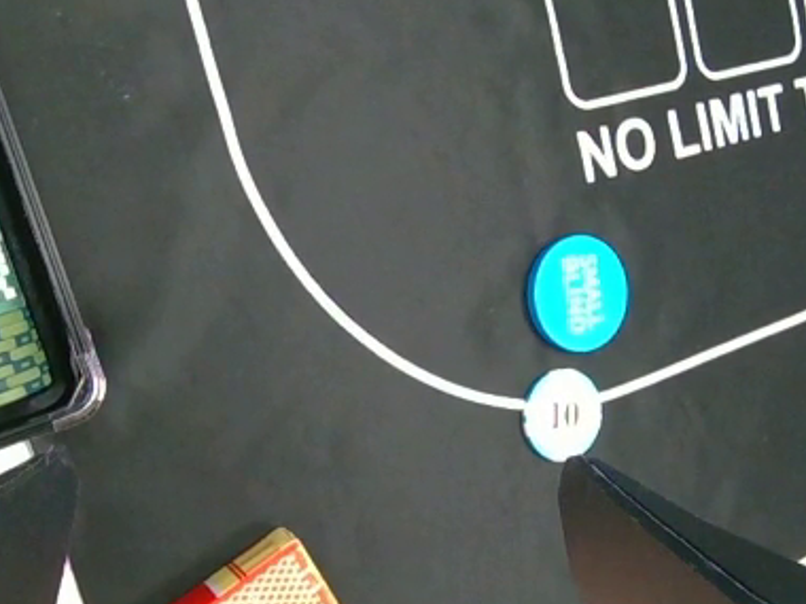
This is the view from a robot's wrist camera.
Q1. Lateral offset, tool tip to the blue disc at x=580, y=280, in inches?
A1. Right 4.1 inches.

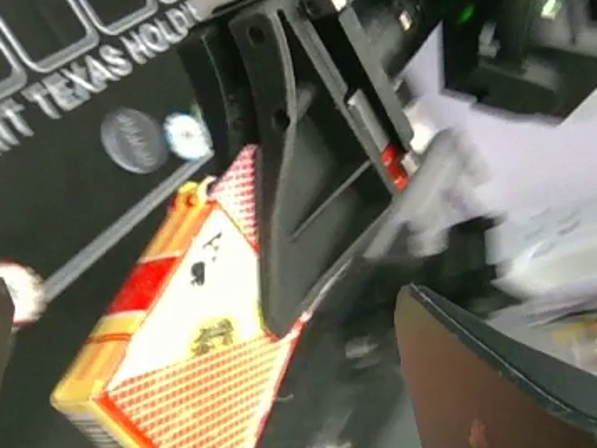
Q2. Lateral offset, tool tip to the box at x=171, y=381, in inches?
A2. Left 0.5 inches.

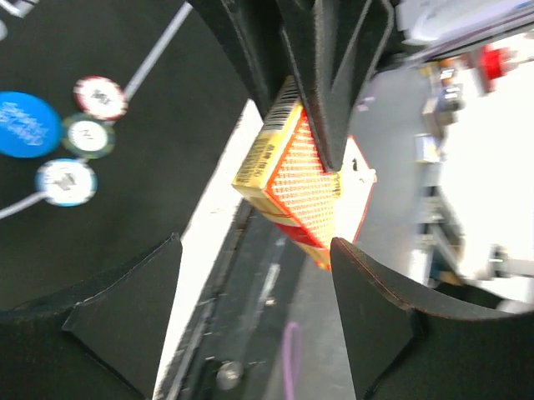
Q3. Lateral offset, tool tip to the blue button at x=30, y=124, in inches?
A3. Left 7.1 inches.

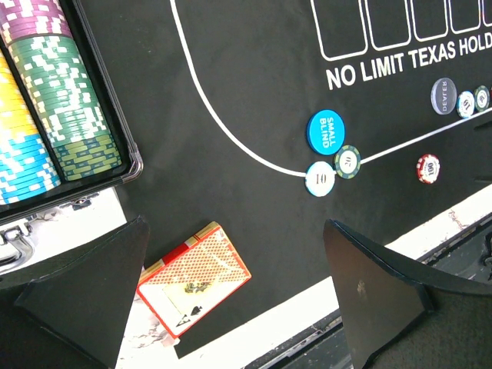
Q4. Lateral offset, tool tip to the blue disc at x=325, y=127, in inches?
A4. Right 3.7 inches.

